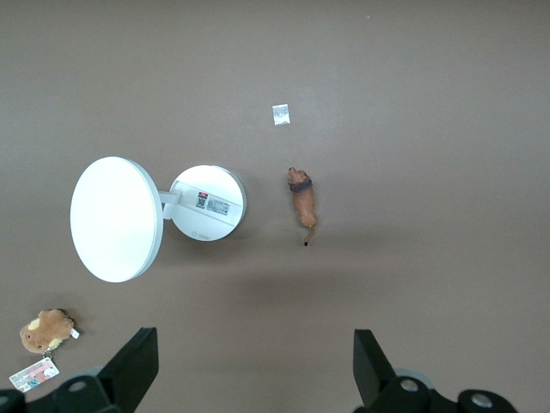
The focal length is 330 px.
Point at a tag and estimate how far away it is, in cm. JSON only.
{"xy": [43, 370], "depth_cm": 59.5}
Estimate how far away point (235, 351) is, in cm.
57.5
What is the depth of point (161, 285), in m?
0.567
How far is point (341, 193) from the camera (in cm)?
53.2
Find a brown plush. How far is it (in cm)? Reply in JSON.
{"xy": [46, 331], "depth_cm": 55.6}
